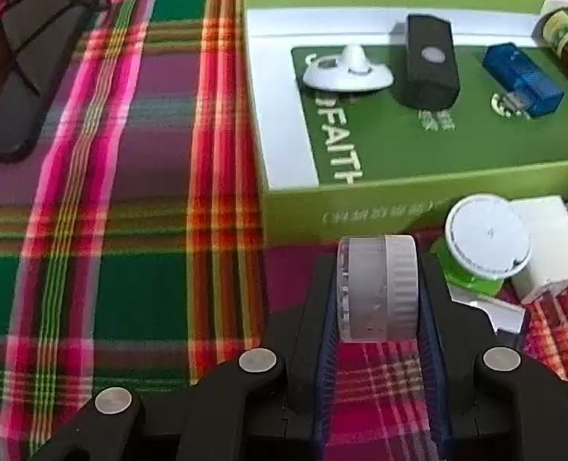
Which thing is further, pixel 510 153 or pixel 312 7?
pixel 312 7

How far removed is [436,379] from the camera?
0.077 meters

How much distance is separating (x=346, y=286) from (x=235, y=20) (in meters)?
0.221

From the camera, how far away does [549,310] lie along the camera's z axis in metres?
0.170

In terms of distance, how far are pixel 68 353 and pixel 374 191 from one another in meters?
0.129

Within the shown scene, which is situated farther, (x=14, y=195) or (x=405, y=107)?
(x=405, y=107)

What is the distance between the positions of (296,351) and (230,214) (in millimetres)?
115

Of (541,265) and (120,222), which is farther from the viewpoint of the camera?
(120,222)

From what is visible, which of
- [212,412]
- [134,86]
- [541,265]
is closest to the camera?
[212,412]

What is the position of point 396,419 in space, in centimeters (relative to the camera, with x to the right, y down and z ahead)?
(3.5, 6.6, 15.1)

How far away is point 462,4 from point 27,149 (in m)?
0.264

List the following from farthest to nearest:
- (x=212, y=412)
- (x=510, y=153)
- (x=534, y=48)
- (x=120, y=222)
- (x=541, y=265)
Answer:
(x=534, y=48) → (x=510, y=153) → (x=120, y=222) → (x=541, y=265) → (x=212, y=412)

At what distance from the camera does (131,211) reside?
0.196 m

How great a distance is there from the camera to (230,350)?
16.5cm

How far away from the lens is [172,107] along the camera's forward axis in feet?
0.756

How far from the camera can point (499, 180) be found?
0.553ft

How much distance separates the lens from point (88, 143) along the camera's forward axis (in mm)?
214

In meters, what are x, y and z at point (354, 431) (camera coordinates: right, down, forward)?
(0.021, 0.069, 0.149)

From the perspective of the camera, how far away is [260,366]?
8.1 cm

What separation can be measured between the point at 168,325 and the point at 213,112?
0.110m

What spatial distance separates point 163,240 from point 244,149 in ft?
0.191

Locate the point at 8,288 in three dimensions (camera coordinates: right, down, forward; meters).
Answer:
(-0.115, 0.029, 0.174)

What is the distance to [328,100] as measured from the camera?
23.3 centimetres
